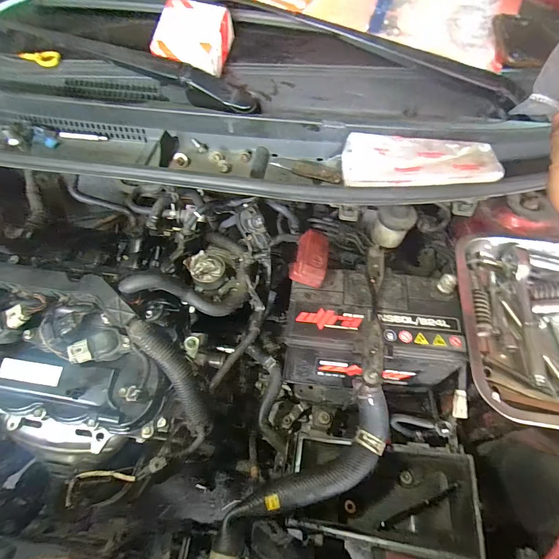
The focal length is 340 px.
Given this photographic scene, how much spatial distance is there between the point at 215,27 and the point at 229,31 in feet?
0.110

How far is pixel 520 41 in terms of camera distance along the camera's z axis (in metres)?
0.483

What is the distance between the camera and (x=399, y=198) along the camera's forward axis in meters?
0.426

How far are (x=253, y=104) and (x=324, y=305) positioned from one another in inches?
12.09

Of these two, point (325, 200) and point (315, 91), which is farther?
point (315, 91)

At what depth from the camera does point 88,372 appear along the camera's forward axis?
472 mm

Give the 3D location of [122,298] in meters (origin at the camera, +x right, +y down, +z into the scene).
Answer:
(-0.212, 0.025, 0.453)

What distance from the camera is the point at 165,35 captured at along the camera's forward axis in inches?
18.37

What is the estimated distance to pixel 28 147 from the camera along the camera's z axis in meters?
0.507

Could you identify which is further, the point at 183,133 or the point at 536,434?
the point at 536,434

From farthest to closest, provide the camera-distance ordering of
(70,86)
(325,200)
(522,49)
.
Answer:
(70,86)
(522,49)
(325,200)

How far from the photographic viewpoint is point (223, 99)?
1.580ft

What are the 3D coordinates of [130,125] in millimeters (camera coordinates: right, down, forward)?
(-219, -227, 496)

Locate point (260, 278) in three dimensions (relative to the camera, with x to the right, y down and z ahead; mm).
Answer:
(-33, -1, 593)

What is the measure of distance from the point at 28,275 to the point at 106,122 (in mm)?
258

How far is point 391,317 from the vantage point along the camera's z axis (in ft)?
1.475

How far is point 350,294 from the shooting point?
47.1 cm

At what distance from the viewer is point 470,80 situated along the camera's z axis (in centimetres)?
45.6

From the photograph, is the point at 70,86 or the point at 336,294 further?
the point at 70,86

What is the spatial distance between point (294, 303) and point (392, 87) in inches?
13.50

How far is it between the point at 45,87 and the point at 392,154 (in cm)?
54.7

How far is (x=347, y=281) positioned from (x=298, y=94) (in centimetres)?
28.1

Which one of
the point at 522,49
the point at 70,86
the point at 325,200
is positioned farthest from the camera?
the point at 70,86
